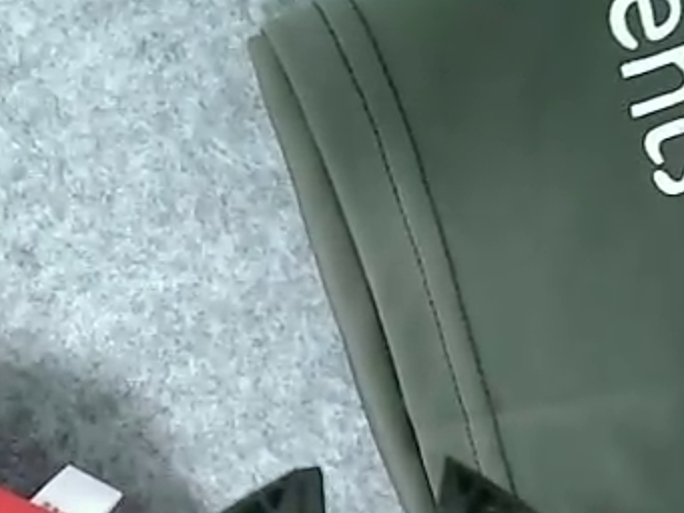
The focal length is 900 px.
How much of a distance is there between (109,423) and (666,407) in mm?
131

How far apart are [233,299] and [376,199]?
41mm

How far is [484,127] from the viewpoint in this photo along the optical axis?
0.192 metres

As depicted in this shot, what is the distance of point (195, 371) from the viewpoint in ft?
0.692

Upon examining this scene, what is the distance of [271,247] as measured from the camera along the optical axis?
8.07 inches

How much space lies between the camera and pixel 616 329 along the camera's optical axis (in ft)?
0.661

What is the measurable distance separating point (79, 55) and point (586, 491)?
5.93 inches

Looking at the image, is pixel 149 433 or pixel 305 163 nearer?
pixel 305 163

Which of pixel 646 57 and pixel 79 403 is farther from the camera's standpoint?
pixel 79 403

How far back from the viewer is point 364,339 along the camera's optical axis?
0.206 metres

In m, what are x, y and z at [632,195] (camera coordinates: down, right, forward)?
(-0.013, 0.063, 0.196)

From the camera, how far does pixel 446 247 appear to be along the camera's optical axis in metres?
0.199

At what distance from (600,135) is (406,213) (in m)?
0.044

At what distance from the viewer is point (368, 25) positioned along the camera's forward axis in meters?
0.190

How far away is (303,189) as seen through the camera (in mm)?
194

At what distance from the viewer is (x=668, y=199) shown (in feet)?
0.640

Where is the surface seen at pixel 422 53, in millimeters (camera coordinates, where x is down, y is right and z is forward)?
(-41, 17, 189)

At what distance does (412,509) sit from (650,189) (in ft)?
0.301

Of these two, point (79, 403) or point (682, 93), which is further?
point (79, 403)

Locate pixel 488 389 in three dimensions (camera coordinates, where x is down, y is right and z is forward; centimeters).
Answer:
(3.1, 3.4, 20.6)
